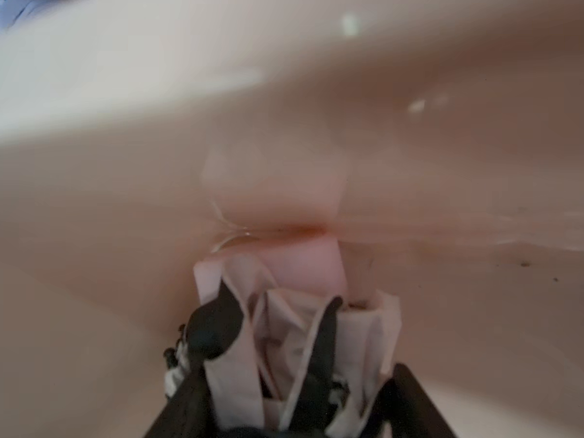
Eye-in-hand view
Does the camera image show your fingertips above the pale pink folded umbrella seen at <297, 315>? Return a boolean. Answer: False
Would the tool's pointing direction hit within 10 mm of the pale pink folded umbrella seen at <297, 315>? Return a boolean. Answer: False
